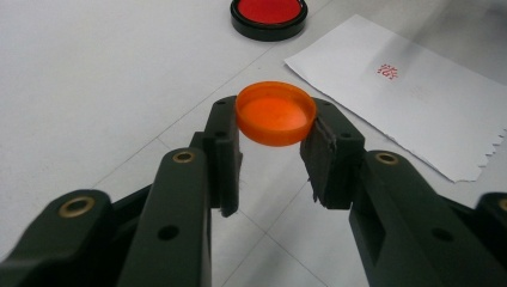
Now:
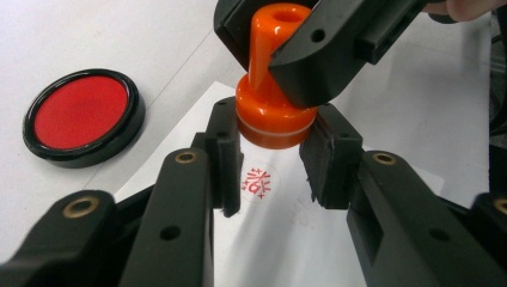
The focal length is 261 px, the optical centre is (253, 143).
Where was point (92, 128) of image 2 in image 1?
[276, 18]
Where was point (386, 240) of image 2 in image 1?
on the gripper
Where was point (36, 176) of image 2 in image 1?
[231, 40]
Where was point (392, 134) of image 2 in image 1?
[490, 70]
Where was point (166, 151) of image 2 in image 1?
[320, 45]
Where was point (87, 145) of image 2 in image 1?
[275, 25]
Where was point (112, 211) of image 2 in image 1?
on the gripper
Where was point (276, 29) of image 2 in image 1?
out of view
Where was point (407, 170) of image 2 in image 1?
on the gripper
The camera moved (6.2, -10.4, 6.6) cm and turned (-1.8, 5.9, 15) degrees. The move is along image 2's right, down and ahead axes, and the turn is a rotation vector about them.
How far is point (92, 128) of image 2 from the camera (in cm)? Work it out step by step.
Same point in image 1: (276, 18)
Lens distortion: small
Without the rotation = (276, 18) rotated by (1.8, -5.9, -15) degrees = (215, 9)
Shift in x = 215 - 92 = 123 px
Pixels from centre = 215 - 253 = -38 px
Depth = (focal length · move right - pixels from centre · move ahead) / shift = (261 · 6.2 - (-38) · 6.6) / 123 = (1618.2 - (-250.8)) / 123 = 1869 / 123 = 15.2 cm
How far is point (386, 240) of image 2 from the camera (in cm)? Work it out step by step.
Same point in image 1: it moves with the camera, so can't triangulate
Estimated depth ≈ 5.8 cm
